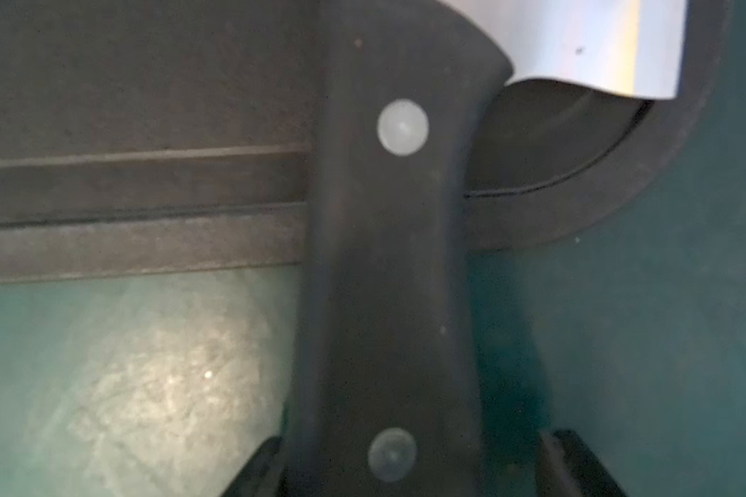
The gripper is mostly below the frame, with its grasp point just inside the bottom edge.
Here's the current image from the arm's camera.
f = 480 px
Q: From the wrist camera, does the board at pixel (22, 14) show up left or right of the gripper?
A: left
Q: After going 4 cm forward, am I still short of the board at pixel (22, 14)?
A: nope
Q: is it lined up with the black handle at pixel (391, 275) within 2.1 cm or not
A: nope
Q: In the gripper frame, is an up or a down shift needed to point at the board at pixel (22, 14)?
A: up
